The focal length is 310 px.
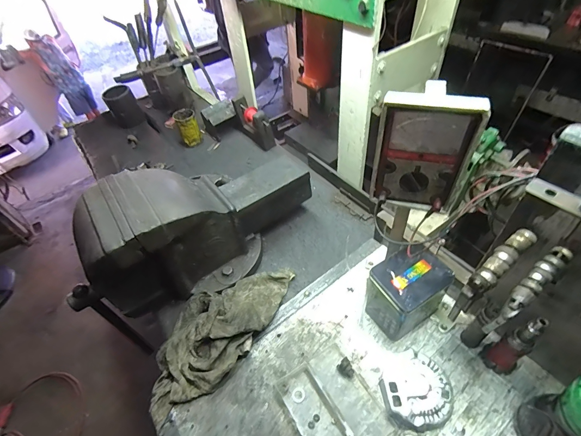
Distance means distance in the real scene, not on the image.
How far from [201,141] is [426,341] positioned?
0.968m

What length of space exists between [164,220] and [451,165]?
1.514 ft

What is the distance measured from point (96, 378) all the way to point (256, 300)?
1204mm

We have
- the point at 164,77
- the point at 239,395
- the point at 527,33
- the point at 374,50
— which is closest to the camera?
the point at 239,395

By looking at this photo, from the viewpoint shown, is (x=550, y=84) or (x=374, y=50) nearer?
(x=374, y=50)

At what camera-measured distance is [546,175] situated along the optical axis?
1.195 feet

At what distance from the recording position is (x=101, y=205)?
1.842 feet

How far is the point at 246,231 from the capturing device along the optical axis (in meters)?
0.743

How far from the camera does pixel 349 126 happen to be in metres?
0.941

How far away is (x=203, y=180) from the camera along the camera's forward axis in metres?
0.735

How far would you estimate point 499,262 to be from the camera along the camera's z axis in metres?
0.392

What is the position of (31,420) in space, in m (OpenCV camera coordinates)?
(-1.108, 0.866, 1.325)

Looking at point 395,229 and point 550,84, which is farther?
point 550,84

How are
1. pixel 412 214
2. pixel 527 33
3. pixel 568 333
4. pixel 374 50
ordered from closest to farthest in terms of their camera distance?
pixel 568 333 < pixel 374 50 < pixel 412 214 < pixel 527 33

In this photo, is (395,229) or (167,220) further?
(395,229)

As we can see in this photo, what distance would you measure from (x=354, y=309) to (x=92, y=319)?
1460mm

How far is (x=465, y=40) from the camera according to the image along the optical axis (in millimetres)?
2288

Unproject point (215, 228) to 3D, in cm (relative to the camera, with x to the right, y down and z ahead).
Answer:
(-15.7, 2.1, 65.0)

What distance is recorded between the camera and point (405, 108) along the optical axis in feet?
1.293

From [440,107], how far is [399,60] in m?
0.510

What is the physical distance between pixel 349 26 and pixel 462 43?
83.88 inches

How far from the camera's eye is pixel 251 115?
40.53 inches

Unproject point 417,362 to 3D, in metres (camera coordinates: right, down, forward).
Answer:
(0.219, 0.249, 0.539)
